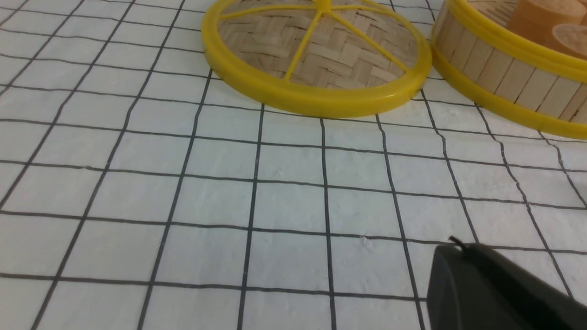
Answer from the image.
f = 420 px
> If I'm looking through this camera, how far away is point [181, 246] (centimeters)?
23.6 cm
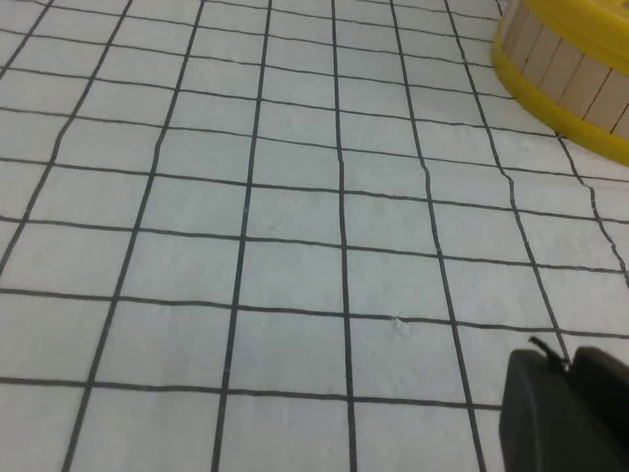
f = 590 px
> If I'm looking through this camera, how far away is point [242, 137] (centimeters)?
32.8 cm
